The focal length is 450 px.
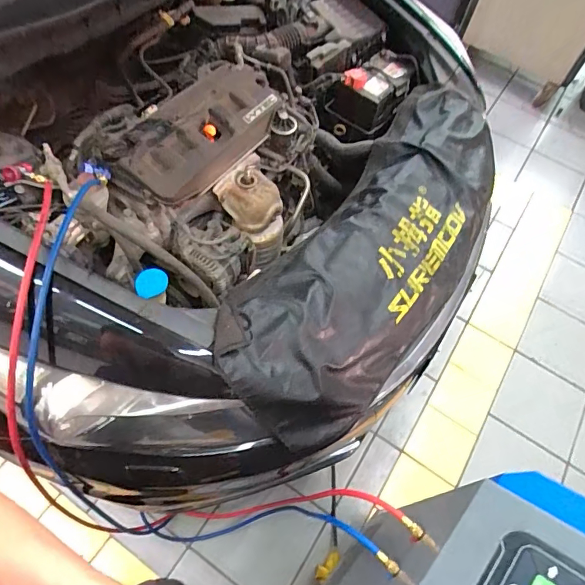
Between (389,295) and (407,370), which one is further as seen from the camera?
(407,370)

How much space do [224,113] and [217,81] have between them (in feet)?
0.46

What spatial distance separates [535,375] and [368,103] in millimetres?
1251

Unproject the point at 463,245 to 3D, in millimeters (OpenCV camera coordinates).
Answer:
(413, -113, 1091)

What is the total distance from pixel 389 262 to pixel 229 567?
3.341 feet

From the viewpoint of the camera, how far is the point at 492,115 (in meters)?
2.56

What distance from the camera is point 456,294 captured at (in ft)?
3.84

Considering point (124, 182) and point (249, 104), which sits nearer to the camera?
point (124, 182)

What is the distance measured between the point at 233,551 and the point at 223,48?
1437mm

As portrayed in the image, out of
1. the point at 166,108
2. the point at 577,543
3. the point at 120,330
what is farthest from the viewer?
the point at 166,108

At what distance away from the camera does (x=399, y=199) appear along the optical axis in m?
1.06

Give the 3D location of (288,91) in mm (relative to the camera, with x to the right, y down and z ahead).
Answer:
(-10, -548, 1235)

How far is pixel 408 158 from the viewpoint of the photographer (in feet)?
3.73

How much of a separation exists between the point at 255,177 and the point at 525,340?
136.5cm

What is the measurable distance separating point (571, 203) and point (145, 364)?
234.2 cm

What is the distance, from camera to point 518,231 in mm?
2134

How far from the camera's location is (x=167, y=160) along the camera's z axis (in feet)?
3.29

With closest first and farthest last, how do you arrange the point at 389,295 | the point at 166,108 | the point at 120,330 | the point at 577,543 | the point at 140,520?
the point at 577,543 → the point at 120,330 → the point at 389,295 → the point at 166,108 → the point at 140,520

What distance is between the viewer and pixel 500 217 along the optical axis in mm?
2151

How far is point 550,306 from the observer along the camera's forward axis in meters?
1.97

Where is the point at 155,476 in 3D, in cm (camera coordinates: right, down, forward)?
(-26.5, 35.6, 87.4)

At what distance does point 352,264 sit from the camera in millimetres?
958

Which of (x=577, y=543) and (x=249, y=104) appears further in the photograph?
(x=249, y=104)
